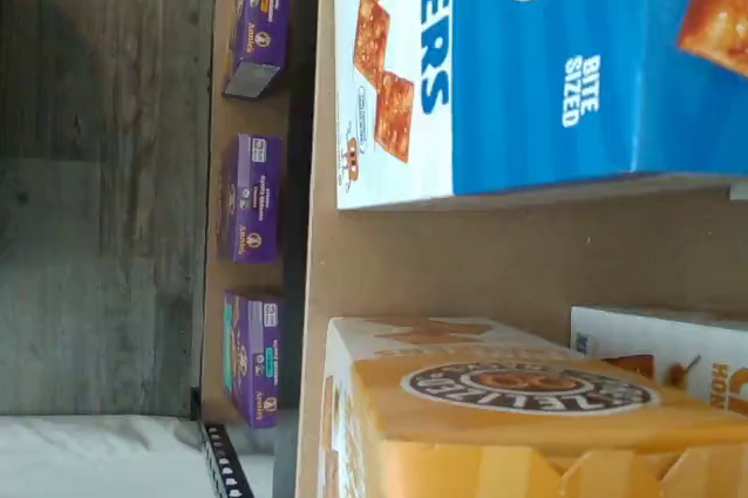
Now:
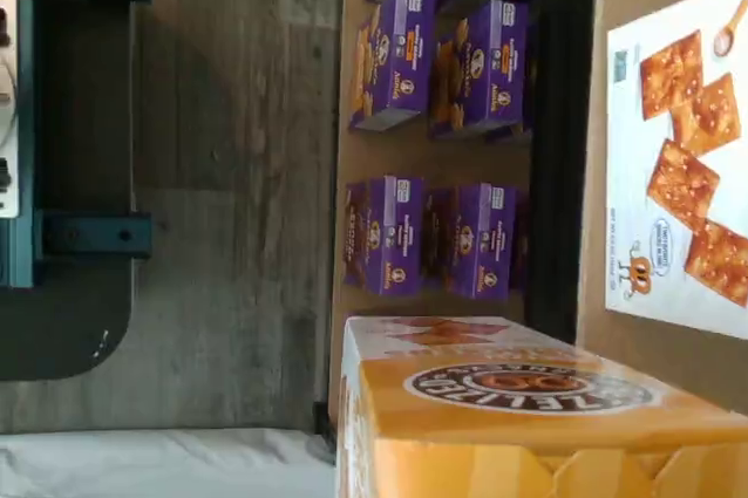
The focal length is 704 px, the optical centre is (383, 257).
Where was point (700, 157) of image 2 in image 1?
[379, 0]
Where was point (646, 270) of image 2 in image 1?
[355, 151]
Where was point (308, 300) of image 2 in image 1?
[185, 279]
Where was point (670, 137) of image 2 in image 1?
out of view
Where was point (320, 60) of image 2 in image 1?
[197, 25]
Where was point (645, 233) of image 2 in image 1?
[353, 109]
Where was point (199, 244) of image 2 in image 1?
[62, 217]
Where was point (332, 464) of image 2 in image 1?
[202, 451]
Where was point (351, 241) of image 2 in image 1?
[220, 212]
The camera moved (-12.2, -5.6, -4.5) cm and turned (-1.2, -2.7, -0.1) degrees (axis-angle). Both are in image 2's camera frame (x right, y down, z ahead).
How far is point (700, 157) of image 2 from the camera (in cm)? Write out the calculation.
Match in image 1: (379, 0)
Lens distortion: small
Corrected for the turn = (379, 0) rotated by (1.2, 2.7, 0.1) degrees = (413, -17)
Parallax in x = 413 - 700 = -287 px
Pixels from centre = 413 - 383 = 30 px
Depth = (focal length * move right - pixels from centre * move ahead) / parallax = (704 * (-12.2) - 30 * (-4.5)) / (-287) = (-8588.8 - (-135)) / (-287) = -8453.8 / (-287) = 29.5 cm
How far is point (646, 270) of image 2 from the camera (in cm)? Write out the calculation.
Match in image 1: (355, 151)
Lens distortion: small
Corrected for the turn = (355, 151) rotated by (1.2, 2.7, 0.1) degrees = (388, 136)
Parallax in x = 388 - 646 = -258 px
Pixels from centre = 388 - 383 = 5 px
Depth = (focal length * move right - pixels from centre * move ahead) / parallax = (704 * (-12.2) - 5 * (-4.5)) / (-258) = (-8588.8 - (-22.5)) / (-258) = -8566.3 / (-258) = 33.2 cm
